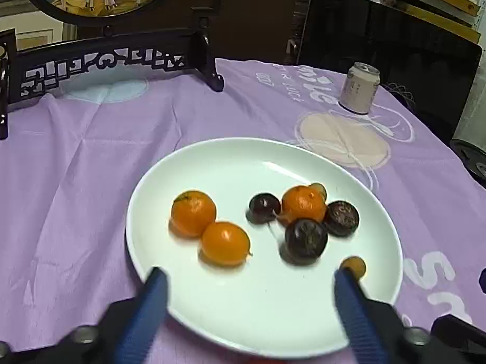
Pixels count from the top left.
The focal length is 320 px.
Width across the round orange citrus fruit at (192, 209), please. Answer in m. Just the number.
0.039
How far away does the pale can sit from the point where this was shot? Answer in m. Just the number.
0.556
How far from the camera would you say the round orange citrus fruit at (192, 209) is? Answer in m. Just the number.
0.272
